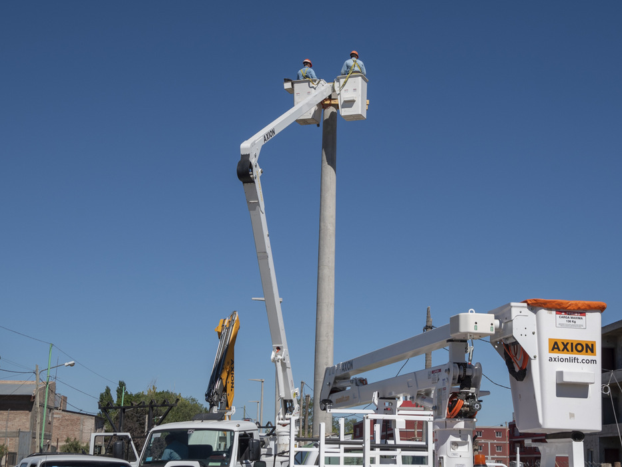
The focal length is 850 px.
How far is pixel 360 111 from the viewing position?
1073 inches

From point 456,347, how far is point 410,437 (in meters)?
1.77

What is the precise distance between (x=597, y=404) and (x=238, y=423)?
1064 centimetres

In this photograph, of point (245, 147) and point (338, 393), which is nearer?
point (338, 393)

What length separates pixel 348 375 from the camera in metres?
14.2

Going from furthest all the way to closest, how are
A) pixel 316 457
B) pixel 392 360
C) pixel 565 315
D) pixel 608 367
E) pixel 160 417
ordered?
pixel 608 367 > pixel 160 417 > pixel 392 360 > pixel 316 457 > pixel 565 315

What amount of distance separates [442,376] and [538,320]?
169 cm

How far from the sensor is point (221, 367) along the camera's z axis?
2179 cm

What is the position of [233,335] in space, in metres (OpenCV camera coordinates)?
(-2.00, 2.62, 22.08)

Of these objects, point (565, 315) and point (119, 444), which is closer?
point (565, 315)

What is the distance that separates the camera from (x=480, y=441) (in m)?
9.73

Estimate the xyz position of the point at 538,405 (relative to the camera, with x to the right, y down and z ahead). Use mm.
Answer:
(2214, 1676, 8196)

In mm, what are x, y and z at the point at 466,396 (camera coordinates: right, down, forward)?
(1736, 1811, 9399)

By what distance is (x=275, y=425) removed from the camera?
1512cm

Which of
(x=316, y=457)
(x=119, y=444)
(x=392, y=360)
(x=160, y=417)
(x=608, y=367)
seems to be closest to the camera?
(x=316, y=457)

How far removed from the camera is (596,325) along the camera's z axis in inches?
331

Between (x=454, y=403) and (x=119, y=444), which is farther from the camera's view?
(x=119, y=444)

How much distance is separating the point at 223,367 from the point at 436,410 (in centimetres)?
1269

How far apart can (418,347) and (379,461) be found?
2009 mm

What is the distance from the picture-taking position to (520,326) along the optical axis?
8.46 meters

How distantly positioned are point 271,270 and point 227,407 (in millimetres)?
3870

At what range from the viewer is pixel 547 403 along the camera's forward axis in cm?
818

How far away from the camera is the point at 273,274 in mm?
20790
